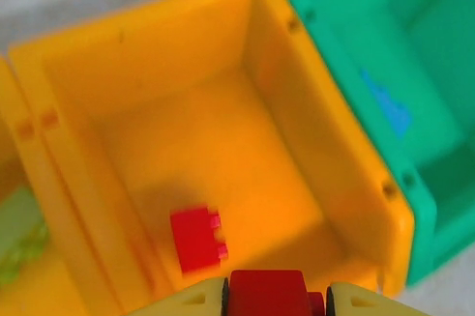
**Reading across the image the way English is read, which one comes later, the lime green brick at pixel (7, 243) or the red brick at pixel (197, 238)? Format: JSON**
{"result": "the red brick"}

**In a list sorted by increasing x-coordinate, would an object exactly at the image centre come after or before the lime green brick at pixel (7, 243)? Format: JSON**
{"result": "after"}

